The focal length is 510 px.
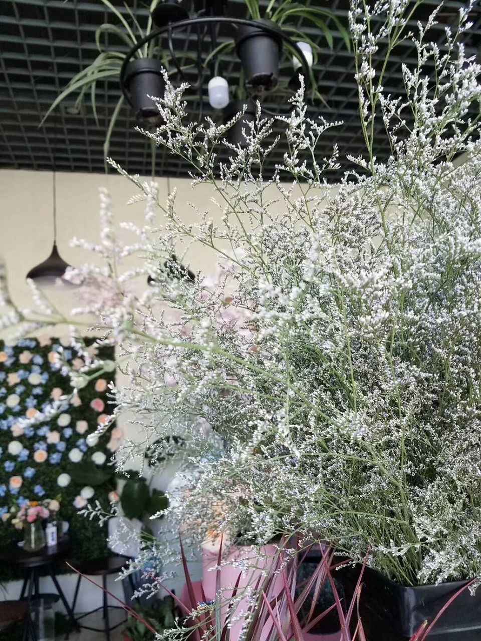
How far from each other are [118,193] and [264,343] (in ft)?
13.6

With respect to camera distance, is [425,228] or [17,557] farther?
[17,557]

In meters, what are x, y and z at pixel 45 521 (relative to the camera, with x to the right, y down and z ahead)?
(-1.52, 1.57, 3.95)

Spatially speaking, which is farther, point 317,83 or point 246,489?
point 317,83

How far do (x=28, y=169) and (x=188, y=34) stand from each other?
2.43 m

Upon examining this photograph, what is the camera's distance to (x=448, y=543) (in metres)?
0.51

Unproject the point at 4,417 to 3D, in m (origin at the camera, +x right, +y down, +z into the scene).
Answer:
(-1.94, 0.79, 4.14)

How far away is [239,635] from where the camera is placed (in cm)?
55

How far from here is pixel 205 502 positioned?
0.66 meters

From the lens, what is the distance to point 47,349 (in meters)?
4.25

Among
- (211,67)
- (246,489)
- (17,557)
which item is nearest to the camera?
(246,489)

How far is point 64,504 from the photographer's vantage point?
13.4 ft

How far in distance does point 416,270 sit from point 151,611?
2.83m

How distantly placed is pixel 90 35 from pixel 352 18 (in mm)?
2712

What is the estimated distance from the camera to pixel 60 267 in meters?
3.19

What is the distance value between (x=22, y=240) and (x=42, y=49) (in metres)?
1.83

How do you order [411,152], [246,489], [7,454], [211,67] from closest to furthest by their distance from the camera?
[411,152] < [246,489] < [211,67] < [7,454]

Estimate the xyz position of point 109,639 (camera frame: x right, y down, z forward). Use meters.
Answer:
(-0.93, 2.27, 3.61)

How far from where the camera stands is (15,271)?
4.24 meters

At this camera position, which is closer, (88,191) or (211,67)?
(211,67)

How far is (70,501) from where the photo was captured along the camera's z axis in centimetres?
411

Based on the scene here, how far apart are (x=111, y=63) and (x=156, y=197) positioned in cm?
267

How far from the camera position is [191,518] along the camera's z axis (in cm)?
67
